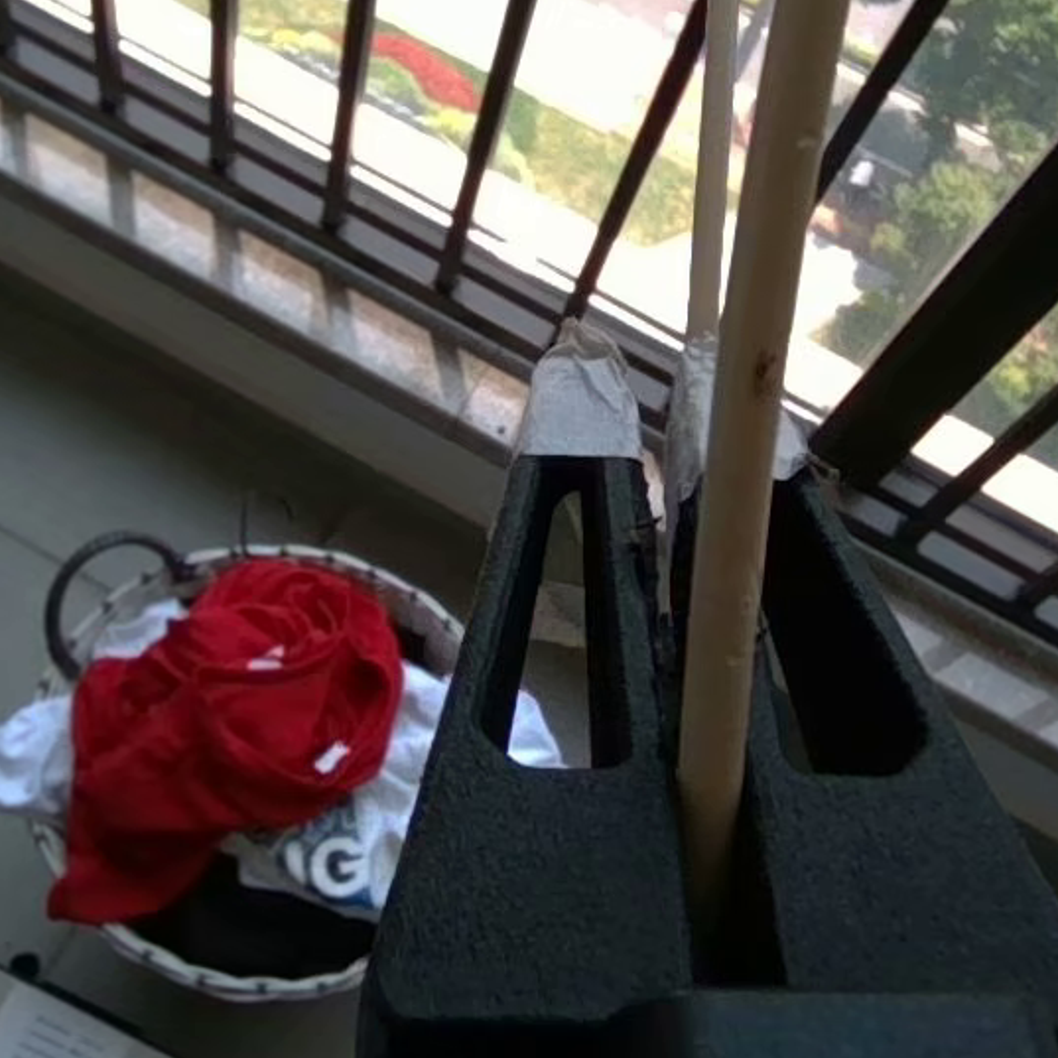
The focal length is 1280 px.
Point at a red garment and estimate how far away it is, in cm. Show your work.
Location: (233, 724)
Opposite edges: (68, 836), (386, 613)
Apparent span = √((386 − 68)² + (836 − 613)²) = 388 px
Physical span ≈ 28.7 cm
Depth = focal length × physical span / apparent span = 1280 × 28.7 / 388 = 94.7 cm
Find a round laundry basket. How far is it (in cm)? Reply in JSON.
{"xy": [190, 566], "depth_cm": 106.5}
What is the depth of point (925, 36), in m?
0.824
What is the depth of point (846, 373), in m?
1.179
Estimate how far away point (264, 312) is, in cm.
125.6
